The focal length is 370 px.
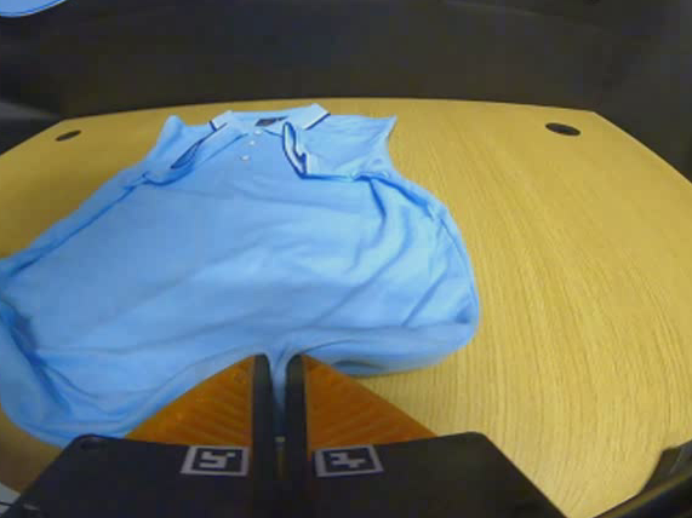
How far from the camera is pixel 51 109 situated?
55.3 cm

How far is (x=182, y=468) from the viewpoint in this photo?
0.061 metres

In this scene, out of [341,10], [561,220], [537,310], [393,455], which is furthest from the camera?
[341,10]

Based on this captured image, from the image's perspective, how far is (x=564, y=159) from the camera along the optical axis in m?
0.445

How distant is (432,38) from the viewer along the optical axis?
0.490 m

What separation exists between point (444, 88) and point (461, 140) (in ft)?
0.665

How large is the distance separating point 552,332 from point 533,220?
15.1 centimetres

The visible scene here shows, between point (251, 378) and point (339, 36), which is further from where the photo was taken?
point (339, 36)

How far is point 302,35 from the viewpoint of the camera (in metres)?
0.490

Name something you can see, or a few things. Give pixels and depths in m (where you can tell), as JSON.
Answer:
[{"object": "cloth wall", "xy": [346, 30], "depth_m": 0.484}, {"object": "collar", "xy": [261, 125]}]

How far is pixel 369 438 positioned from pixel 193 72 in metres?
0.687

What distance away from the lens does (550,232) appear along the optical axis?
0.307 m

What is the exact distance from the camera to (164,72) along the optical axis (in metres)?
0.530

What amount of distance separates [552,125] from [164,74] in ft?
2.428

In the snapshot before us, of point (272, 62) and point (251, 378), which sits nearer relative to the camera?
point (251, 378)

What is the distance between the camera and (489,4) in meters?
0.410

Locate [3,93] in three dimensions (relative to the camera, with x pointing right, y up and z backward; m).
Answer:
(-0.733, 0.406, -0.433)

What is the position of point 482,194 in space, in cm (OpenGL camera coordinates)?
(14.7, 7.2, -36.0)
